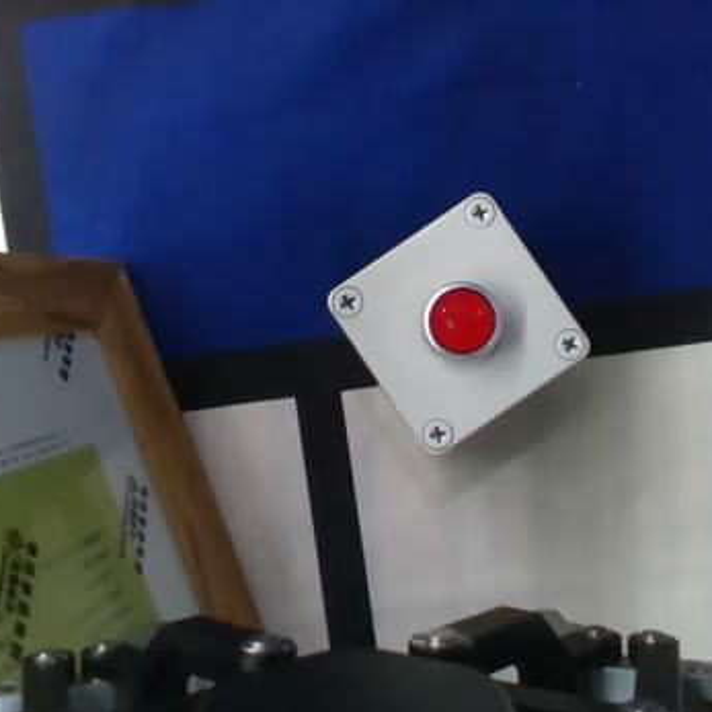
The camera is 42.7 cm above the work surface.
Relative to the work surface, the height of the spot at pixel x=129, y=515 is 5.5 cm.
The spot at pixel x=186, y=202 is 0.0 cm above the work surface.
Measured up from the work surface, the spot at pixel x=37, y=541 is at 11.5 cm.
